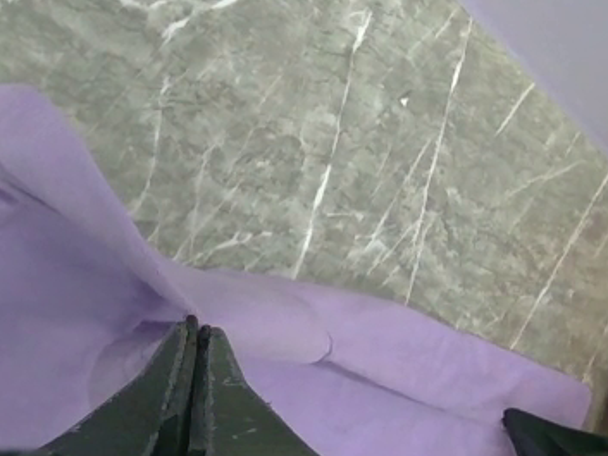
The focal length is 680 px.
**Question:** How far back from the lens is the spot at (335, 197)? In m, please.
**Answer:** 0.47

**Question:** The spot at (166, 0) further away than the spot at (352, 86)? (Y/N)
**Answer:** N

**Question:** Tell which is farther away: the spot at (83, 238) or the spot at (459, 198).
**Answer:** spot at (459, 198)

